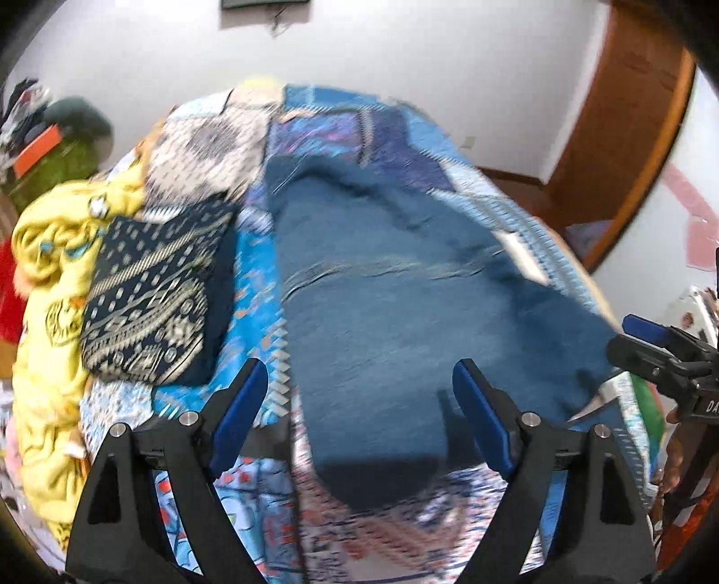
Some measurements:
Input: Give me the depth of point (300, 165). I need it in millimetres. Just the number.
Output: 266
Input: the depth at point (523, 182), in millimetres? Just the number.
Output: 1829
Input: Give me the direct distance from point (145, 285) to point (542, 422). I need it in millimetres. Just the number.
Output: 361
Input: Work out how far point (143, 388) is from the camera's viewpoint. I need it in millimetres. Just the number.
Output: 210
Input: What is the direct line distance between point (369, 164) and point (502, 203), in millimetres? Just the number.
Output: 274
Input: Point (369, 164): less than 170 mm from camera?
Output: no
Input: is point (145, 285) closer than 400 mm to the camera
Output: yes
